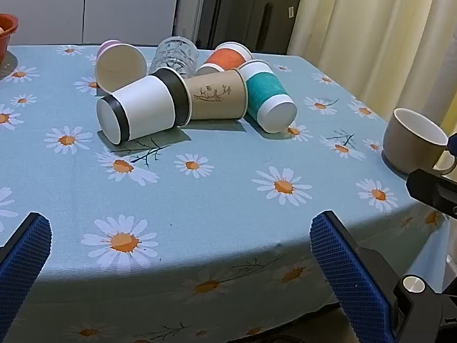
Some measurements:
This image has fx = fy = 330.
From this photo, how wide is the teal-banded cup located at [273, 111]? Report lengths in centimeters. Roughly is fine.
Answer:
~6 cm
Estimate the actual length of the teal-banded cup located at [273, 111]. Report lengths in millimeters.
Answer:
~108 mm
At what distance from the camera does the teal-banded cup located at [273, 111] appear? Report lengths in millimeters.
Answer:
~409 mm
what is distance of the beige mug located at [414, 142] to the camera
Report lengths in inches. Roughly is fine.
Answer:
~14 in
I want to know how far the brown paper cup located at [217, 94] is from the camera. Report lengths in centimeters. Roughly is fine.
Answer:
~41 cm
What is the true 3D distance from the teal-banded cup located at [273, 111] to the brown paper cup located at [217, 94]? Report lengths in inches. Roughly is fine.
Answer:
~3 in
